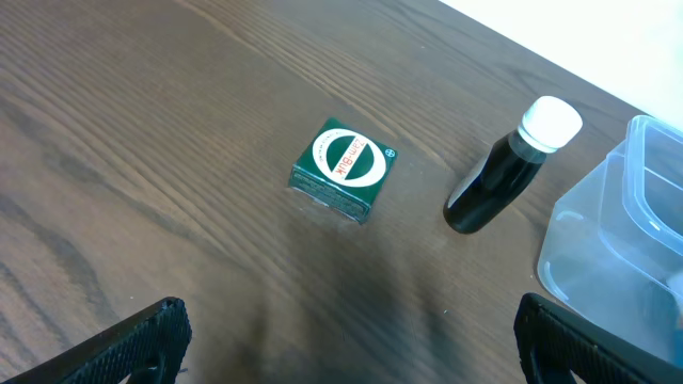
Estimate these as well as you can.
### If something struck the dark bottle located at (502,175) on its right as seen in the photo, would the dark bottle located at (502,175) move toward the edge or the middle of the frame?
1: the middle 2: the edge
1

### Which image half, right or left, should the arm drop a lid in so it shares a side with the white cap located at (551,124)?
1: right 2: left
1

